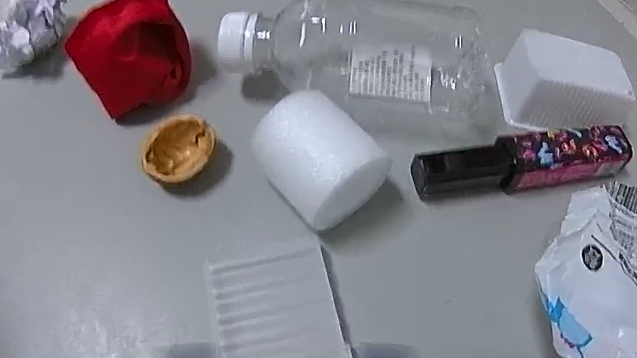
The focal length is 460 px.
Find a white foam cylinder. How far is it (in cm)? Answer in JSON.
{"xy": [319, 159], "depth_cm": 17.2}
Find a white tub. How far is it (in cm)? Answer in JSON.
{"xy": [565, 77], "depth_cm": 19.6}
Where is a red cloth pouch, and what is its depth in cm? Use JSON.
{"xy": [135, 50], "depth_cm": 20.6}
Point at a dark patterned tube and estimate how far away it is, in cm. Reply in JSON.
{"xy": [523, 161], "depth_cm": 19.2}
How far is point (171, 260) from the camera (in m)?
0.200
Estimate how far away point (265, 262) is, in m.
0.197
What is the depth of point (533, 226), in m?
0.201
